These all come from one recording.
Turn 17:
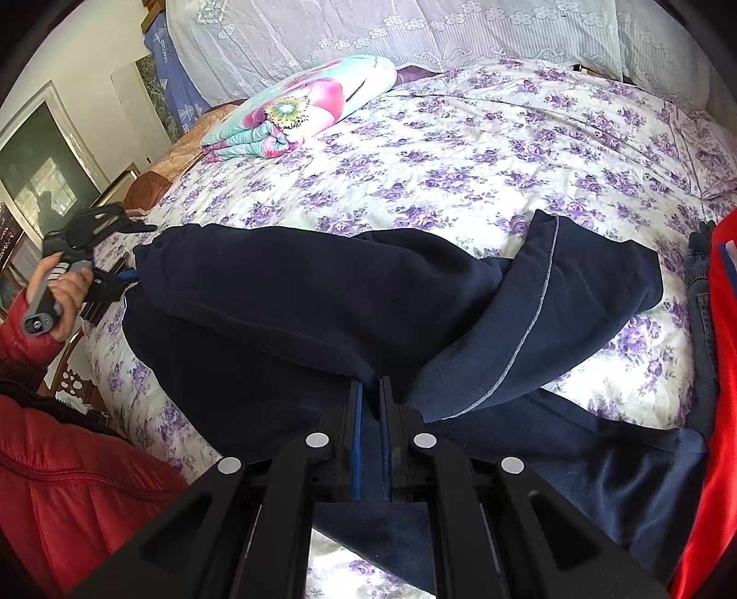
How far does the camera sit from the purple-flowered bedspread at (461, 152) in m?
I'd say 0.361 m.
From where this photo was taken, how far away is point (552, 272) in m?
Close to 0.196 m.
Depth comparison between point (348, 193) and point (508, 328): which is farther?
Point (348, 193) is further.
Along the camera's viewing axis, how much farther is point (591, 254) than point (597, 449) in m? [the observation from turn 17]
It's 0.069 m farther away.
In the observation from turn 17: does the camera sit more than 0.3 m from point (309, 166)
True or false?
True
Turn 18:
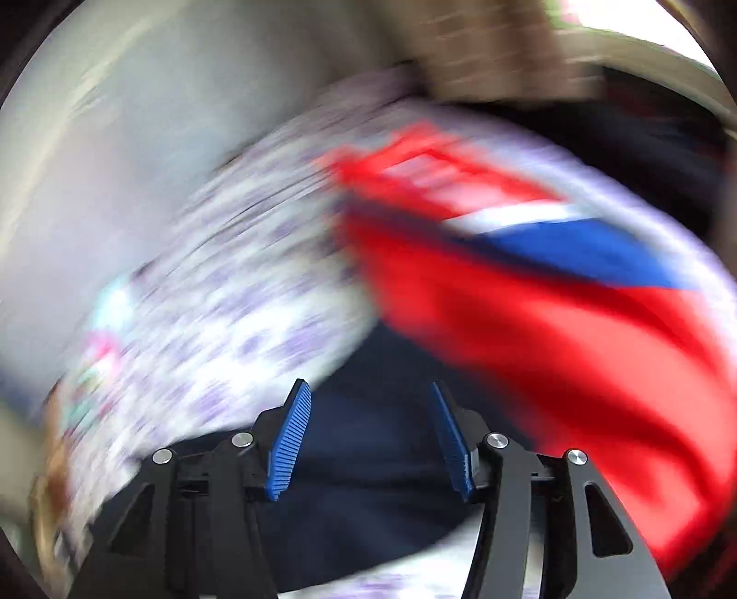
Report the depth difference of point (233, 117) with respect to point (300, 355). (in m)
It's 0.184 m farther away.
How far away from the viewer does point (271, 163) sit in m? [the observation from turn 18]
It's about 0.565 m away.
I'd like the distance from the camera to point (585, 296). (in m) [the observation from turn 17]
I'd estimate 0.181 m.
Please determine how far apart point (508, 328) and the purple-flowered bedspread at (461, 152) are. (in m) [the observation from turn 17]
Best guess: 0.317 m.
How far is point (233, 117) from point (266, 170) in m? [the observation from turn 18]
About 0.171 m, straight-line.
